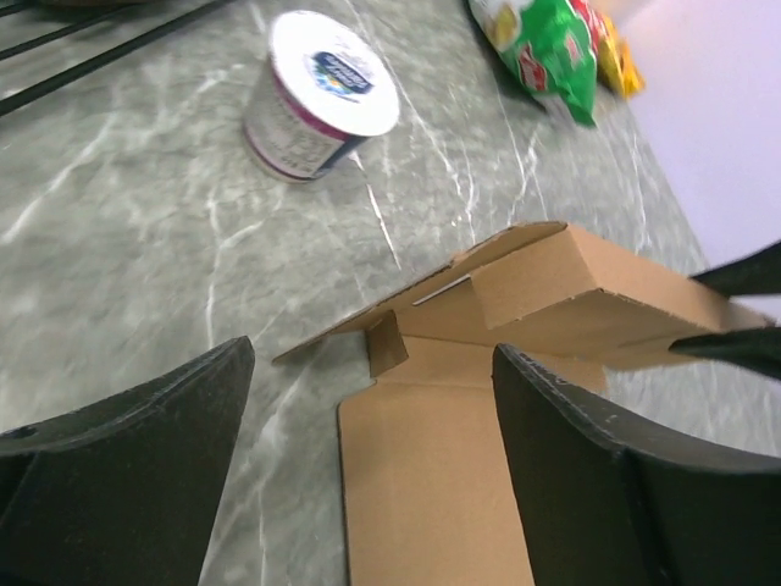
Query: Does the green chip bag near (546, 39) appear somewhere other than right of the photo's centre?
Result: no
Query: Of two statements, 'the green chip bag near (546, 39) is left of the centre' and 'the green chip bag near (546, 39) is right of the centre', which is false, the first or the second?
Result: the first
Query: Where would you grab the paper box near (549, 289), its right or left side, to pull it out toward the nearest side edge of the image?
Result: right
